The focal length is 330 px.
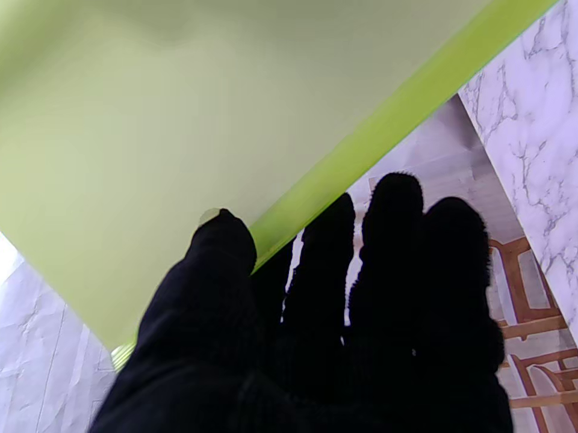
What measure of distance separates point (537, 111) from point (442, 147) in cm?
23.3

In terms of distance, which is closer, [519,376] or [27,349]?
[519,376]

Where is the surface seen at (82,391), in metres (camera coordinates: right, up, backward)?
(-0.360, -0.305, -0.557)

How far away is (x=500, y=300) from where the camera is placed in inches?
20.43

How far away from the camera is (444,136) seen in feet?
2.029

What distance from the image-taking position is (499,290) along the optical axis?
1.720 feet

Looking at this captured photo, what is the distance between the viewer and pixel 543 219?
398 millimetres

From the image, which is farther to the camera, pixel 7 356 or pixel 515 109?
pixel 7 356

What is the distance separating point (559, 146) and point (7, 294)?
3.228 feet

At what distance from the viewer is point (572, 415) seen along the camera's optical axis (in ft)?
1.366

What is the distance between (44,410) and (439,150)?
851 mm

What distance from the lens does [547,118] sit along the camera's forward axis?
14.54 inches

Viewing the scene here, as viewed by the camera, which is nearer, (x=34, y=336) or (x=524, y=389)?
(x=524, y=389)

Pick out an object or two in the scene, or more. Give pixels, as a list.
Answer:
- green slide bar (392,113)

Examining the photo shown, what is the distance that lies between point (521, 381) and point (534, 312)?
0.104 m

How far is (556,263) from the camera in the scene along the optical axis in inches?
14.98

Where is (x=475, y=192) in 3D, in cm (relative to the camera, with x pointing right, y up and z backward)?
(33.3, 4.3, -58.9)

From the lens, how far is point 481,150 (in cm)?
58.1
